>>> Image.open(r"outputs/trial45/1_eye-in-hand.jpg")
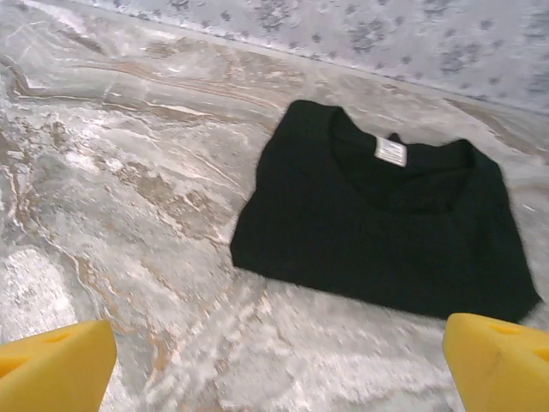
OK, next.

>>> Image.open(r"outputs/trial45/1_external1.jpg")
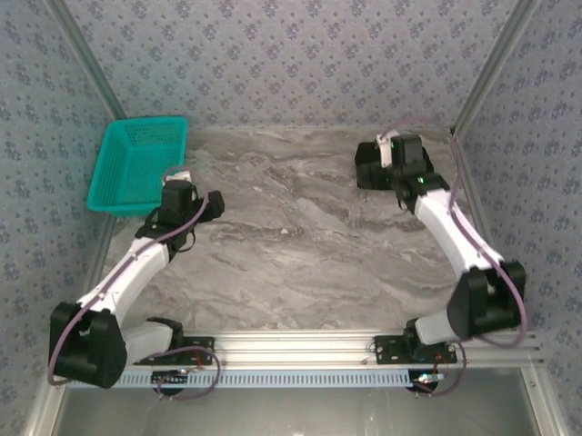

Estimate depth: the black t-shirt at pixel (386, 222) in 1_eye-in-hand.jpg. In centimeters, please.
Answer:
That's 28.5cm.
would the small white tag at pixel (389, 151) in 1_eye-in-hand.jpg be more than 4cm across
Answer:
Nope.
